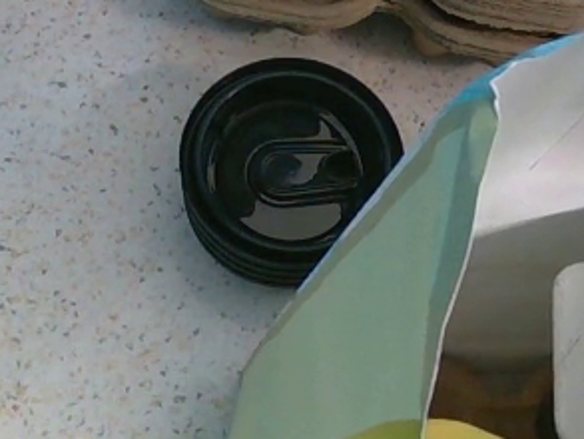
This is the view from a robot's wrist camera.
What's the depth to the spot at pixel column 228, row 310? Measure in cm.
34.7 centimeters
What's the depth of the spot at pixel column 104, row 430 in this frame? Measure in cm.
32.4 centimeters
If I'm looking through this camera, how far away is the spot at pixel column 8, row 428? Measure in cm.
32.0 centimeters
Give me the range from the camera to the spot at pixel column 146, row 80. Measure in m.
0.378 meters
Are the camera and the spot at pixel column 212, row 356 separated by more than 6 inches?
yes
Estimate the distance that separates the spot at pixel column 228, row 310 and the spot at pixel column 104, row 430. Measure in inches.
2.6 inches
